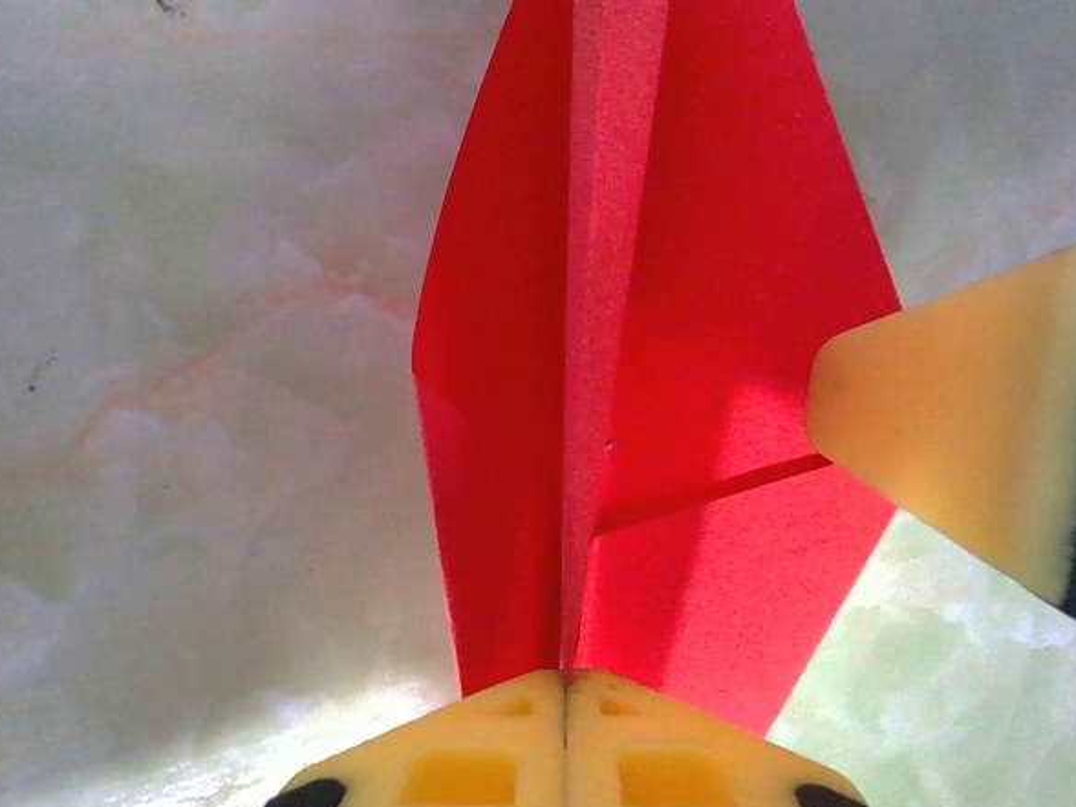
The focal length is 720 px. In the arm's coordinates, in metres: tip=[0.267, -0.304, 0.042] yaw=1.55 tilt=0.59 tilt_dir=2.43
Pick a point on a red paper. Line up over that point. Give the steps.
Red paper: pixel (654, 247)
Where the gripper would land: (514, 616)
Error right in the picture ≈ 0.022 m
Error up in the picture ≈ 0.059 m
Picture right, in the arm's axes = (cos(yaw), sin(yaw)) = (cos(1.55), sin(1.55)) = (0.021, 1.000)
Picture up, in the arm's axes = (-sin(yaw), cos(yaw)) = (-1.000, 0.021)
Move = error right * picture right + error up * picture up = 0.022 * (0.021, 1.000) + 0.059 * (-1.000, 0.021) = (-0.059, 0.023) m
New position = tip + move = (0.267, -0.304) + (-0.059, 0.023) = (0.208, -0.281) m
Length of the move = sqrt((-0.059)^2 + 0.023^2) = 0.063 m
Already lined up (within 0.02 m)? 0.063 >= 0.02, so no
